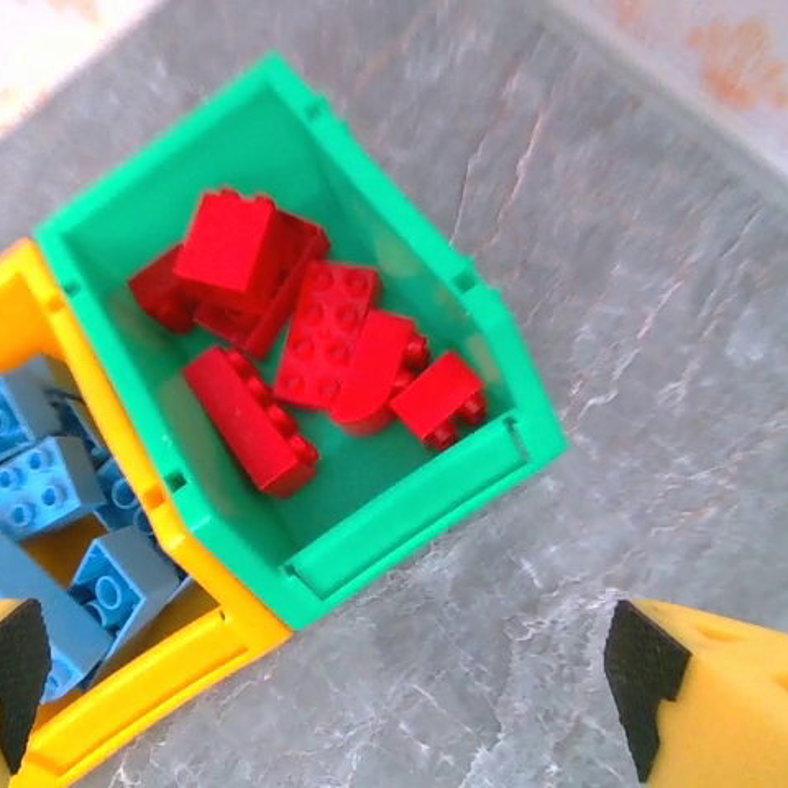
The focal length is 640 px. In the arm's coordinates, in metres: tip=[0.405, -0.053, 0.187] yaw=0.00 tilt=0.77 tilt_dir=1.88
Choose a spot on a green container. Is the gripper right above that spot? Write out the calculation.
Green container: pixel (427, 496)
Spot straight below the gripper: (450, 589)
Error right in the picture ≈ -0.002 m
Error up in the picture ≈ 0.032 m
Picture right, in the arm's axes = (cos(yaw), sin(yaw)) = (cos(0.00), sin(0.00)) = (1.000, 0.000)
Picture up, in the arm's axes = (-sin(yaw), cos(yaw)) = (0.000, 1.000)
Move = error right · picture right + error up · picture up = -0.002 · (1.000, 0.000) + 0.032 · (0.000, 1.000) = (-0.002, 0.032) m
Target = tip + move = (0.405, -0.053) + (-0.002, 0.032) = (0.403, -0.021) m
Length of the move = √((-0.002)² + 0.032²) = 0.032 m
Lined up (within 0.02 m)? 0.032 ≥ 0.02, so no
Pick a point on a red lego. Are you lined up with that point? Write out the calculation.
Red lego: pixel (260, 434)
Spot straight below the gripper: (450, 589)
Error right in the picture ≈ -0.067 m
Error up in the picture ≈ 0.059 m
Picture right, in the arm's axes = (cos(yaw), sin(yaw)) = (cos(0.00), sin(0.00)) = (1.000, 0.000)
Picture up, in the arm's axes = (-sin(yaw), cos(yaw)) = (0.000, 1.000)
Move = error right · picture right + error up · picture up = -0.067 · (1.000, 0.000) + 0.059 · (0.000, 1.000) = (-0.067, 0.059) m
Target = tip + move = (0.405, -0.053) + (-0.067, 0.059) = (0.338, 0.006) m
Length of the move = √((-0.067)² + 0.059²) = 0.089 m
Lined up (within 0.02 m)? 0.089 ≥ 0.02, so no
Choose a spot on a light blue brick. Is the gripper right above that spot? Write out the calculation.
Light blue brick: pixel (45, 488)
Spot straight below the gripper: (450, 589)
Error right in the picture ≈ -0.151 m
Error up in the picture ≈ 0.038 m
Picture right, in the arm's axes = (cos(yaw), sin(yaw)) = (cos(0.00), sin(0.00)) = (1.000, 0.000)
Picture up, in the arm's axes = (-sin(yaw), cos(yaw)) = (0.000, 1.000)
Move = error right · picture right + error up · picture up = -0.151 · (1.000, 0.000) + 0.038 · (0.000, 1.000) = (-0.151, 0.038) m
Target = tip + move = (0.405, -0.053) + (-0.151, 0.038) = (0.254, -0.015) m
Length of the move = √((-0.151)² + 0.038²) = 0.156 m
Lined up (within 0.02 m)? 0.156 ≥ 0.02, so no
